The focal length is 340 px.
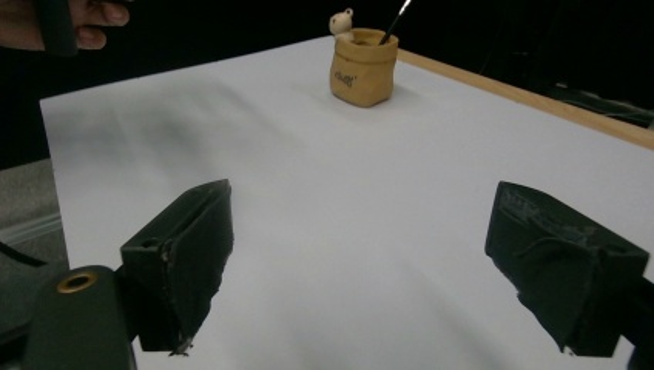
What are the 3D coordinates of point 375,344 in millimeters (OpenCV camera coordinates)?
(28, 92, 191)

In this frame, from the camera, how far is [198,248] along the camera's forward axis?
0.247 feet

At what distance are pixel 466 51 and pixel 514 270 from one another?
1.673 m

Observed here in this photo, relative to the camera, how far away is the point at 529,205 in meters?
0.079

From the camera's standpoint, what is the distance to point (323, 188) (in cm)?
30.2

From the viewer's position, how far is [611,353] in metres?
0.068

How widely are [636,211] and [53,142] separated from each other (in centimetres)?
57.1

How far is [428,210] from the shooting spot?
0.278 meters

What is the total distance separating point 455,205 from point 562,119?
228mm

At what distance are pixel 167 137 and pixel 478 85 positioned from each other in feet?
1.474

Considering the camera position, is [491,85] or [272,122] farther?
[491,85]

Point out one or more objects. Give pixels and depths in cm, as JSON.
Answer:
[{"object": "soft sack-shaped holder", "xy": [364, 67], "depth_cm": 39.5}]

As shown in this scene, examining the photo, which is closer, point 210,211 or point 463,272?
point 210,211

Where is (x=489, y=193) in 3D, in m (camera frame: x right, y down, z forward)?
(0.144, 0.008, 0.294)

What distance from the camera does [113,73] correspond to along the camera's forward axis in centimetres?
100.1

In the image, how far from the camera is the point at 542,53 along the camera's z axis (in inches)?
55.22

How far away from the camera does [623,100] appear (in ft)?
5.852

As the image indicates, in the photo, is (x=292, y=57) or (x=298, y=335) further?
(x=292, y=57)
